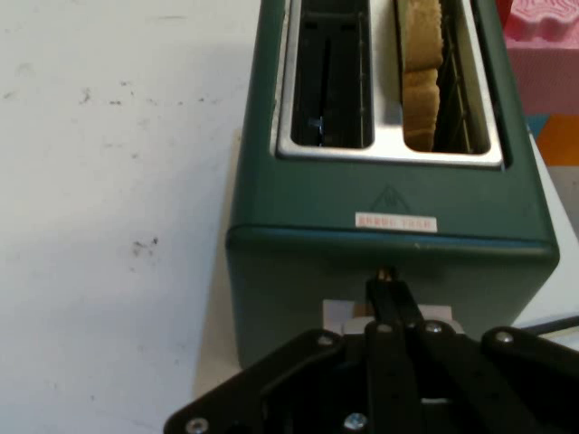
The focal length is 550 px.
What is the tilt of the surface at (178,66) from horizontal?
0 degrees.

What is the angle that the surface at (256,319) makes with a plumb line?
1 degree.

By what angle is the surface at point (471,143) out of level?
85 degrees.

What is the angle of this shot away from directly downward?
35 degrees.

